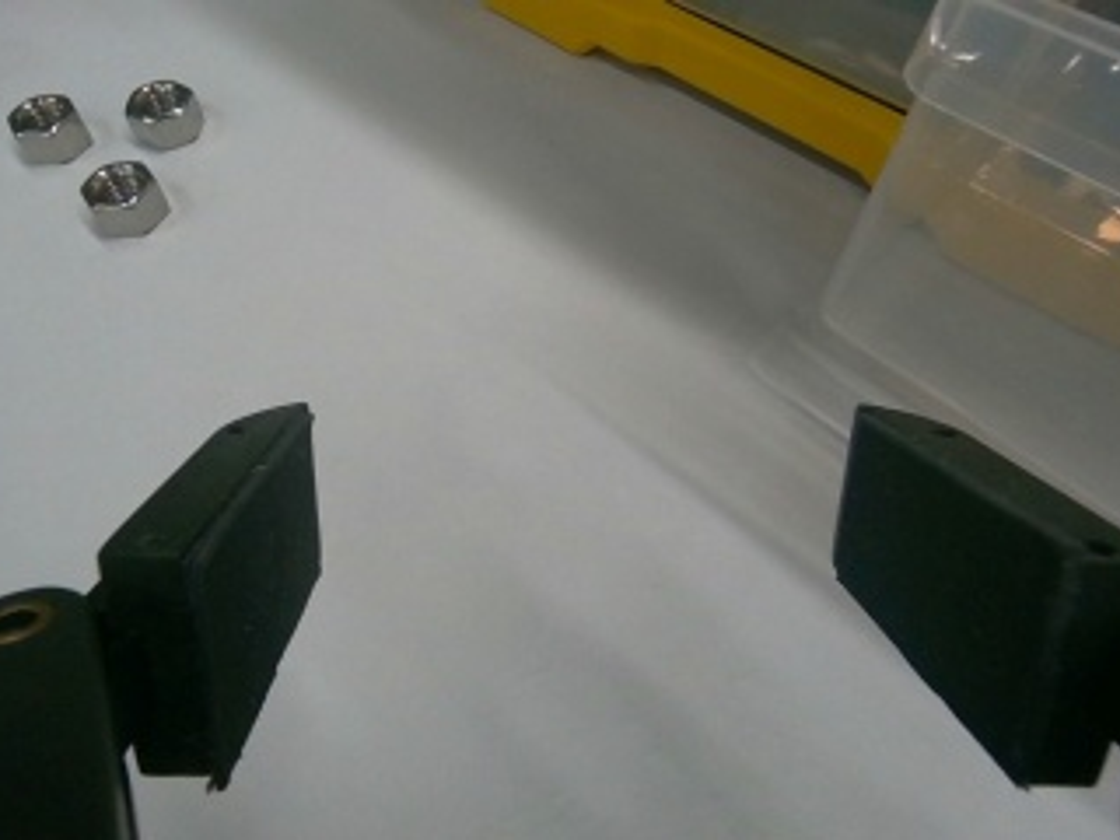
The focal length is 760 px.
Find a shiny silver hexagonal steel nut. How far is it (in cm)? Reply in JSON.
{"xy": [166, 113], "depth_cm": 25.0}
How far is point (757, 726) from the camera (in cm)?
15.3
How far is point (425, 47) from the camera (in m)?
0.28
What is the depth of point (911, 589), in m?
0.09
